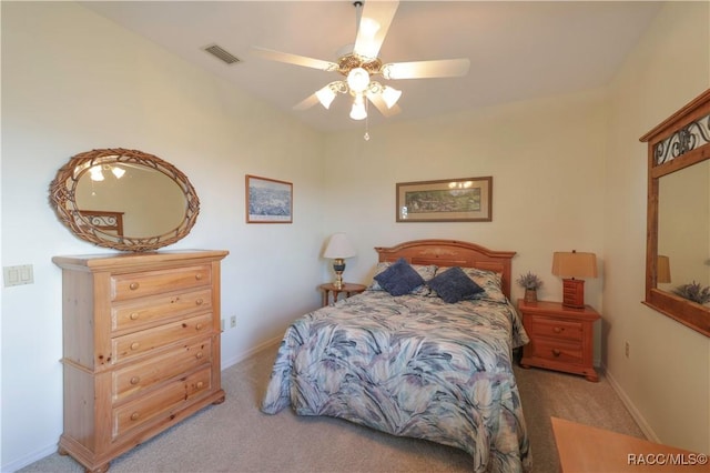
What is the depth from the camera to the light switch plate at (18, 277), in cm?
179.4
